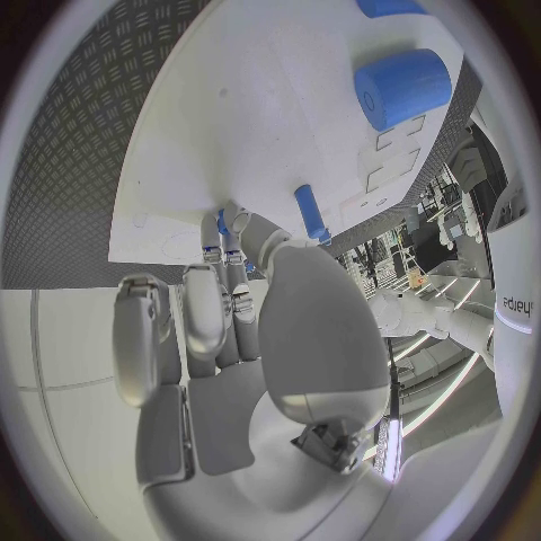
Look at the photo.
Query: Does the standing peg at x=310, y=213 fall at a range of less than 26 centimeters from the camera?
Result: yes
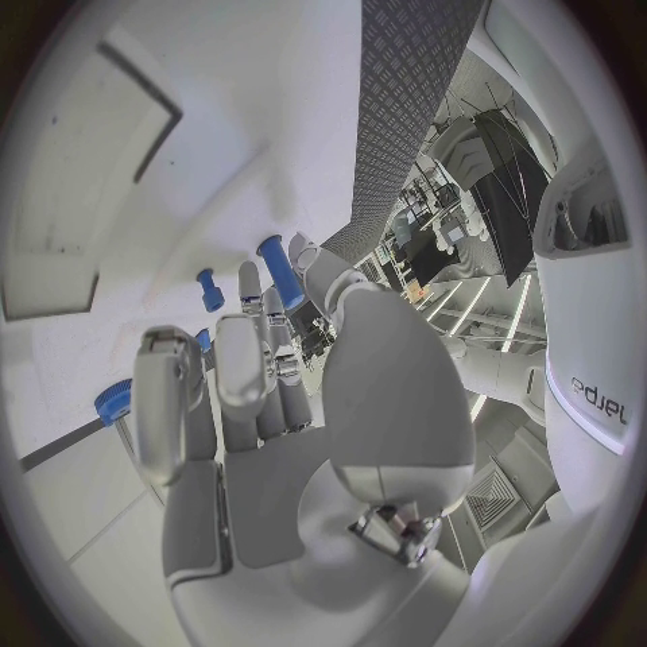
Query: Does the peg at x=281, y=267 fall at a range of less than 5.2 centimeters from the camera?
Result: no
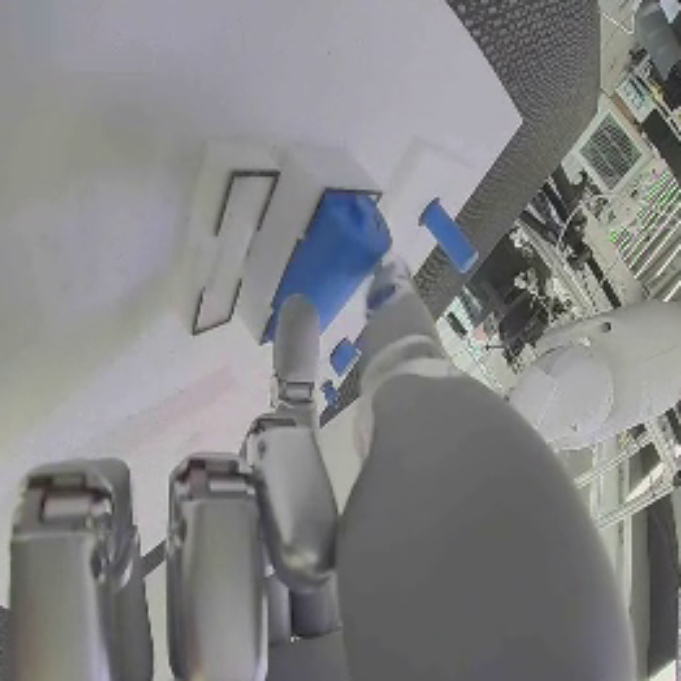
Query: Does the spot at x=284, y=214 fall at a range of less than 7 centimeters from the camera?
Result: no
